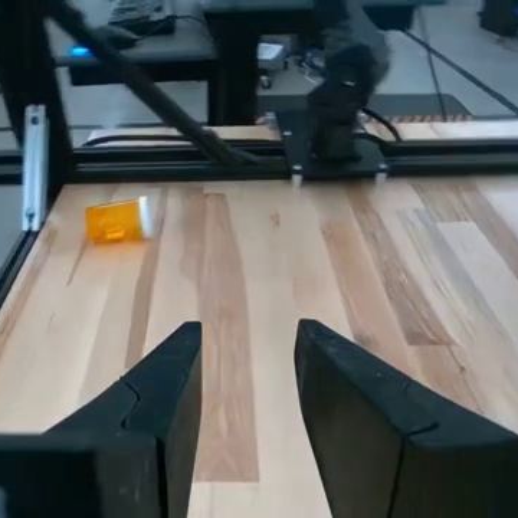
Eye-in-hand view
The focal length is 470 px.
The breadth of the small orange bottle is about 1.7 inches.
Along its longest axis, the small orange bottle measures 2.8 inches.
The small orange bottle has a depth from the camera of 19.8 inches.
